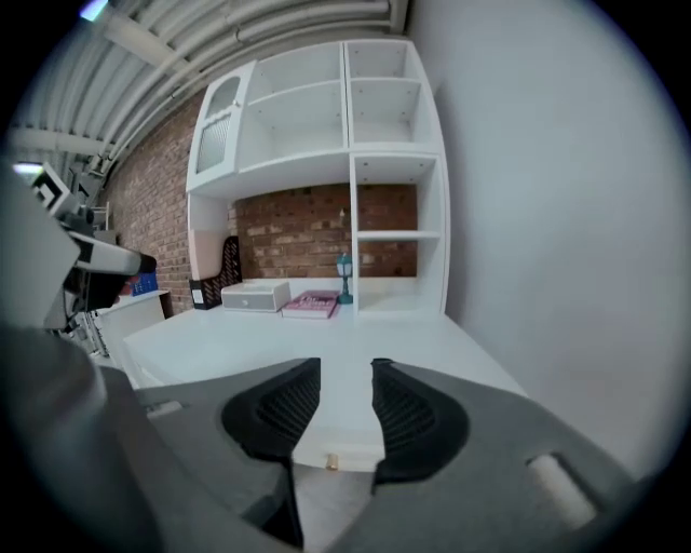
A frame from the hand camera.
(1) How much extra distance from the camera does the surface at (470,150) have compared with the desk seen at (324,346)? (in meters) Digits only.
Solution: 0.094
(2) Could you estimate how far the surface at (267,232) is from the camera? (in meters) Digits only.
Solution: 0.806
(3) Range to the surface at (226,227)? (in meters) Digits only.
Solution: 0.725
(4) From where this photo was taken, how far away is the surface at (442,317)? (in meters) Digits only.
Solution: 0.462
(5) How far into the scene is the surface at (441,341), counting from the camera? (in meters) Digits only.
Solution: 0.338
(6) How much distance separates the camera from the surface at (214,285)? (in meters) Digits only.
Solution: 0.587
